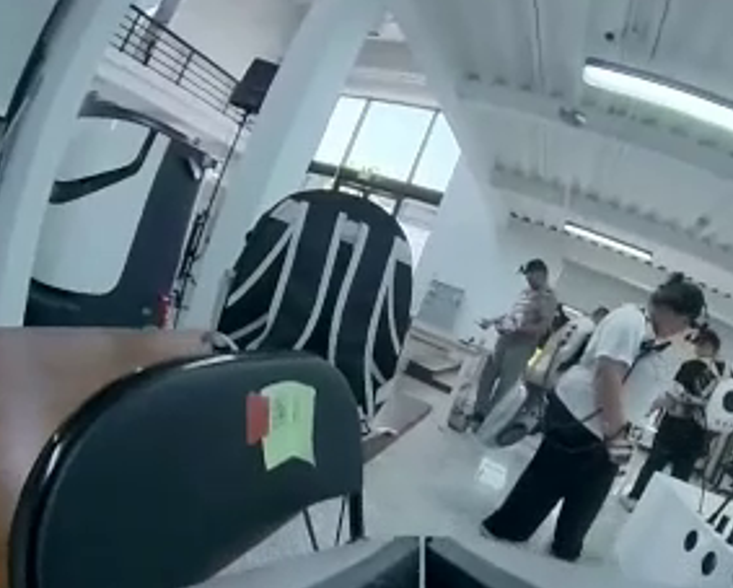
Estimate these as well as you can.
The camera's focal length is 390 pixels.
> What's the as-the-crow-flies distance from the point at <597, 218> to the point at <586, 203>, in m? A rough figure will do.
roughly 0.2 m
> Is the distance from the camera to the point at <708, 573> greater than the distance to the point at <646, 117>? Yes or no?
no
> Tell me how far into the scene the point at <586, 203> sits, measured from the camera. [m] A rough figure will do.
roughly 4.2 m
> Which one is closer up, the point at <537, 237> or the point at <151, 402>?
the point at <151, 402>
> Check whether the distance from the camera to the point at <363, 332> is below 1 m. Yes or no?
yes
> What's the depth to the point at <597, 218>, in m? A rough figure will do.
roughly 4.1 m
> Using depth, how far is the point at <708, 573> from the point at <646, 117>, in m? A rough figure will do.
roughly 3.0 m
